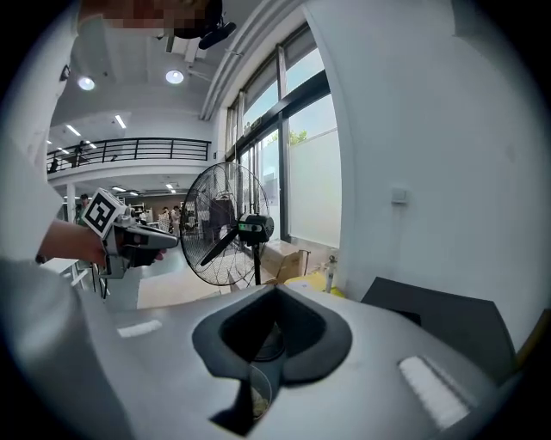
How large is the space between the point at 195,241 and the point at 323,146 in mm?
1403

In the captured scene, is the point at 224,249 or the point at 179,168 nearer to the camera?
the point at 224,249

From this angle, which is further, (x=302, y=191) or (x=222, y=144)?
(x=222, y=144)

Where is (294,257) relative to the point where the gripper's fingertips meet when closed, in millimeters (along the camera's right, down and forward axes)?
(191, 305, 1166)

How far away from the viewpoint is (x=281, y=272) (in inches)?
47.28

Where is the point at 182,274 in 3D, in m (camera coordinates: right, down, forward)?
(-1.608, 0.921, 1.903)

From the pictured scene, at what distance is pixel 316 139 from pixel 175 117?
4.864 meters

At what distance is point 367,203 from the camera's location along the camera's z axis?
718 mm

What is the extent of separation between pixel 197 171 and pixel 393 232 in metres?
4.796

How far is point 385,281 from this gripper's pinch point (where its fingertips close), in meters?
0.658

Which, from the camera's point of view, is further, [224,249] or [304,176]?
[304,176]

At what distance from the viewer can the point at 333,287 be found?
903 millimetres

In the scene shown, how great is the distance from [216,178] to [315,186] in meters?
1.052

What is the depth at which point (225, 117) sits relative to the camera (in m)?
3.142

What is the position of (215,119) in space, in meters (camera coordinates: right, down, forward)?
(-1.924, -3.281, 3.355)

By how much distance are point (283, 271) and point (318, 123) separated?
5.341ft

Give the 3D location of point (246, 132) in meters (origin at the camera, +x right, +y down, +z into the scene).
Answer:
(-0.561, -1.731, 2.221)

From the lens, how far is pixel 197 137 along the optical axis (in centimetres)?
358.4

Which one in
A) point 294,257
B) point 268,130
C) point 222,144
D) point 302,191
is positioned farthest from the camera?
point 222,144

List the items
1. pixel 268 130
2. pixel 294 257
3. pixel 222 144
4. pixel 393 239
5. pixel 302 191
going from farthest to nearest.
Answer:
pixel 222 144 → pixel 268 130 → pixel 302 191 → pixel 294 257 → pixel 393 239

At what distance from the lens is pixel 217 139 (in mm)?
3188

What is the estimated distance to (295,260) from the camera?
129.0 centimetres

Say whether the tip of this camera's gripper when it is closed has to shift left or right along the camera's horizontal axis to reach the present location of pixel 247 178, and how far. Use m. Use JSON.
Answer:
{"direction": "left", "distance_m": 0.170}

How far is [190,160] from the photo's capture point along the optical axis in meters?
3.546

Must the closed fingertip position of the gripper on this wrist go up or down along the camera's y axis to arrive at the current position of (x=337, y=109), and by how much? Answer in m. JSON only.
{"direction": "up", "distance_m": 0.879}

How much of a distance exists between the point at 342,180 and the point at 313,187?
1.809ft

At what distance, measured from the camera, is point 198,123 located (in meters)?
3.486
